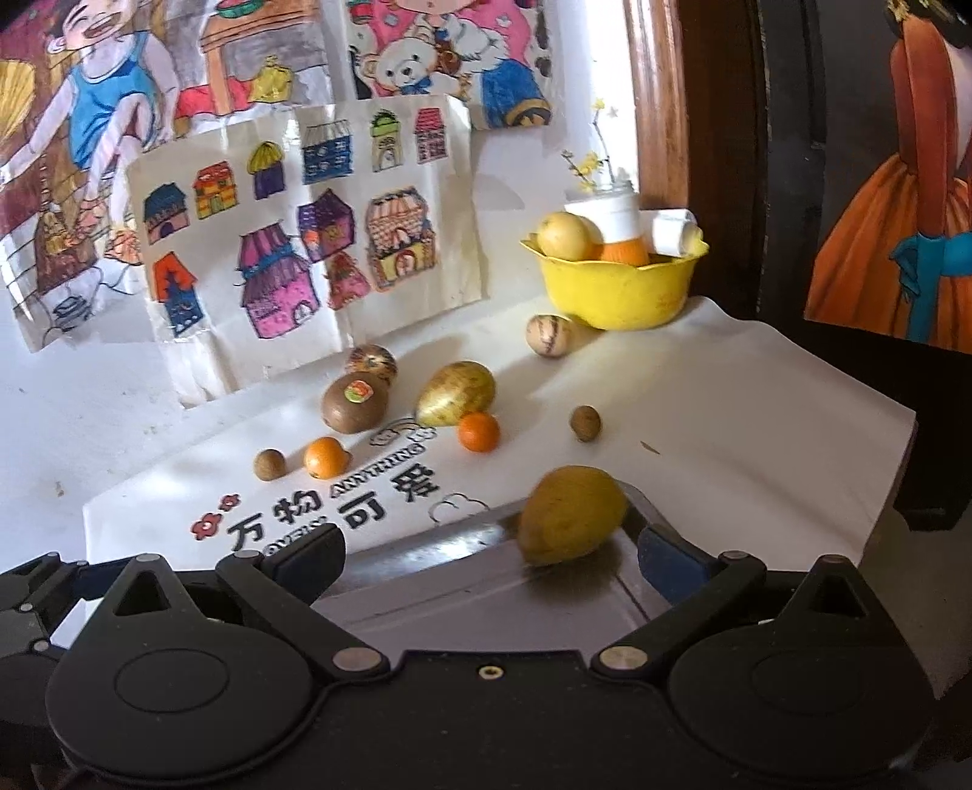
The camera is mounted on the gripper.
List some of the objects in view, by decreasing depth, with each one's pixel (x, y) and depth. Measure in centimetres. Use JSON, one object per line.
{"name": "colorful house drawing", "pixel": [402, 242], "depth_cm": 46.1}
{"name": "yellow plastic bowl", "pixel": [604, 295], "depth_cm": 44.7}
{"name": "colorful house drawing", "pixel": [347, 284], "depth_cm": 44.3}
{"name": "yellow round fruit", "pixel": [562, 235], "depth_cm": 41.7}
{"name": "colorful house drawing", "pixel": [430, 133], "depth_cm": 41.6}
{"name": "colorful house drawing", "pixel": [279, 295], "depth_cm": 41.0}
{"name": "colorful house drawing", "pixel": [326, 226], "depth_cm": 40.3}
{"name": "colorful house drawing", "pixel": [386, 127], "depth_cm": 38.5}
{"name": "brown kiwi", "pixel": [356, 402], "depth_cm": 37.9}
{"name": "yellow green pear", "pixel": [458, 389], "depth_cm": 36.8}
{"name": "colorful house drawing", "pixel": [327, 151], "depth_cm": 36.7}
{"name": "small orange fruit", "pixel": [479, 431], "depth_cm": 35.9}
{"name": "small orange fruit", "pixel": [325, 457], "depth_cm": 34.9}
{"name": "colorful house drawing", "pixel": [174, 284], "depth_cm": 34.0}
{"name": "colorful house drawing", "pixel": [265, 163], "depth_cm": 33.5}
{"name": "colorful house drawing", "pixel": [214, 187], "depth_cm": 31.7}
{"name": "colorful house drawing", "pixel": [165, 211], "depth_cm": 29.7}
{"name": "gray metal tray", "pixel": [466, 584], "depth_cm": 27.1}

